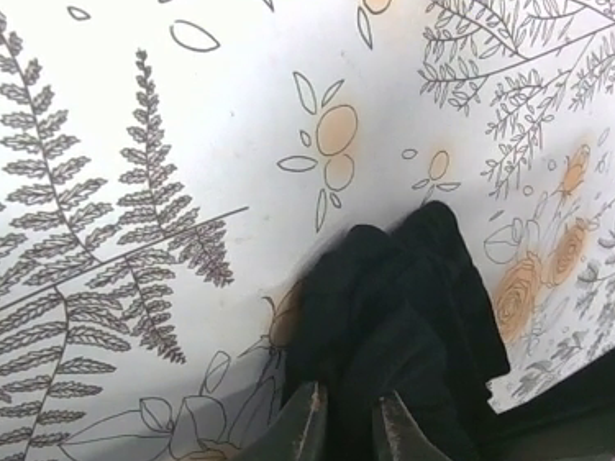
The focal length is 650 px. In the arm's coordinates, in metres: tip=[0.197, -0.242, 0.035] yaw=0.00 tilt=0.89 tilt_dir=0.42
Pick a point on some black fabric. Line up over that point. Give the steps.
Black fabric: at (394, 307)
Going straight down, the gripper lands at: (287, 365)
Error right in the image ≈ 0.016 m
Error up in the image ≈ 0.018 m
Image right, in the arm's axes = (cos(yaw), sin(yaw)) = (cos(0.00), sin(0.00)) = (1.000, 0.000)
Image up, in the arm's axes = (-sin(yaw), cos(yaw)) = (0.000, 1.000)
Move = error right × image right + error up × image up = 0.016 × (1.000, 0.000) + 0.018 × (0.000, 1.000) = (0.016, 0.018) m
New position = tip + move = (0.197, -0.242) + (0.016, 0.018) = (0.213, -0.224) m
Distance to move = √(0.016² + 0.018²) = 0.024 m
Lined up before the move (within 0.02 m)? 0.024 ≥ 0.02, so no
